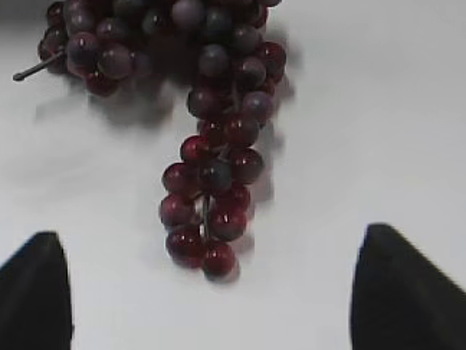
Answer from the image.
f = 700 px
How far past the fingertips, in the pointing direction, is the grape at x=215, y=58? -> 30.3 centimeters forward.
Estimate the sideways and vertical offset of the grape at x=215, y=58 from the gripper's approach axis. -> 0.5 centimeters right, 5.7 centimeters down.
